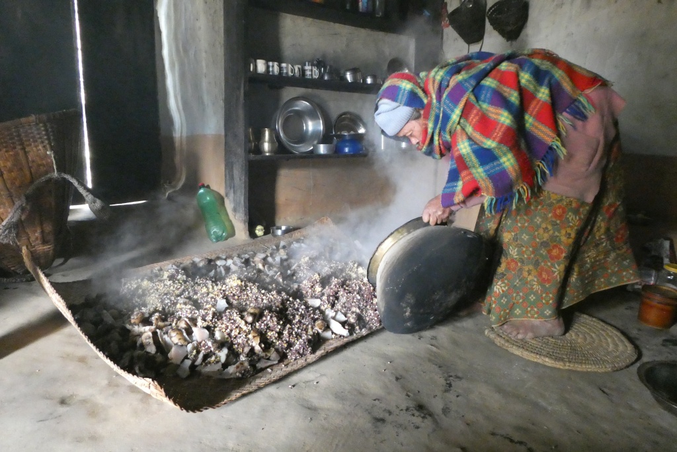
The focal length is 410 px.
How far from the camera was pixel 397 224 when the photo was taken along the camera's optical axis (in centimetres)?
338

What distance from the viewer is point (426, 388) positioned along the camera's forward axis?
55.1 inches

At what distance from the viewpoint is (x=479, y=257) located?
1600 millimetres

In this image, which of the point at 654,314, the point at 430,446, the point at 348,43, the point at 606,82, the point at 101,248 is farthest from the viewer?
the point at 348,43

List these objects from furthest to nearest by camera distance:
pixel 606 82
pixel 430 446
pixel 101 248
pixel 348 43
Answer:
pixel 348 43
pixel 101 248
pixel 606 82
pixel 430 446

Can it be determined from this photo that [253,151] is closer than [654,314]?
No

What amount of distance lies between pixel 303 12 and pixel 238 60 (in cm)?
72

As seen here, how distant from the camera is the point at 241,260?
2.24 metres

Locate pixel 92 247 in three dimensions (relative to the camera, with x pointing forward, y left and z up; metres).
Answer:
(2.76, 1.68, -0.14)

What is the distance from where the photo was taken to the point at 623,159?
7.90 feet

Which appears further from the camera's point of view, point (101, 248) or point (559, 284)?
point (101, 248)

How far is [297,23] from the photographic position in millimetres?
3119

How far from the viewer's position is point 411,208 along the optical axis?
379 centimetres

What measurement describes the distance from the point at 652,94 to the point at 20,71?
404 centimetres

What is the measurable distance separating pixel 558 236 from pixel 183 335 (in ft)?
4.78

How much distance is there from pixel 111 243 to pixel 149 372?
1817 millimetres

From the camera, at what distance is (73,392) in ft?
4.33

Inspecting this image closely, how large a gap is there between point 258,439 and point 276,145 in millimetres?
2121

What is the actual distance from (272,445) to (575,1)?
9.94 feet

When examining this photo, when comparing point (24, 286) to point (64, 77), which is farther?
point (64, 77)

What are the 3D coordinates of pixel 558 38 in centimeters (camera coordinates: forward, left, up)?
(269, -146, 125)

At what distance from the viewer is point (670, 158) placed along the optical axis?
2207mm

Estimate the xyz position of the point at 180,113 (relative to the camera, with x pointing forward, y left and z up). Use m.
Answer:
(3.65, 1.43, 1.01)
